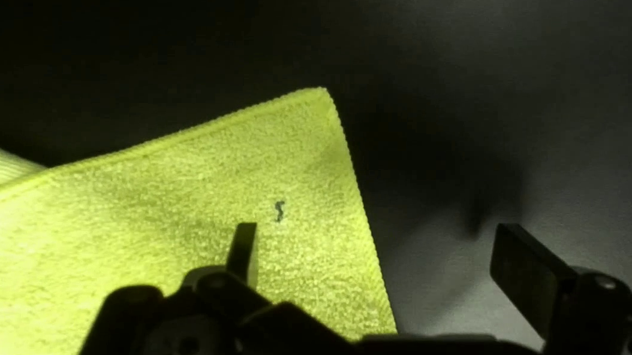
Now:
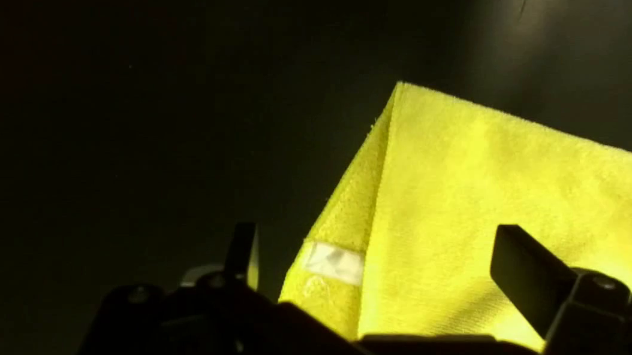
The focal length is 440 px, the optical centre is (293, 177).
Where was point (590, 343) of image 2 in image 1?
on the gripper
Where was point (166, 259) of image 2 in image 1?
out of view
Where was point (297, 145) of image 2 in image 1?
out of view
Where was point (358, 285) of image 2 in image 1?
out of view
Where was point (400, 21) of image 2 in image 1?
out of view
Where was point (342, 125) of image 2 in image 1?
out of view
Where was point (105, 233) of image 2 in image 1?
out of view
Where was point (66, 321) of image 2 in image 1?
out of view
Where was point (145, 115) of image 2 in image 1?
out of view
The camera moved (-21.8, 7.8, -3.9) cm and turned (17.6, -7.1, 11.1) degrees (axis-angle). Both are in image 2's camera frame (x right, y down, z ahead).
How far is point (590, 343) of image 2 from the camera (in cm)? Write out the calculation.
Match in image 1: it moves with the camera, so can't triangulate
Estimated depth: about 8.6 cm
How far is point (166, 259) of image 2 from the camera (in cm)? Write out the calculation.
Match in image 1: out of view, so can't triangulate
Estimated depth: about 30.0 cm
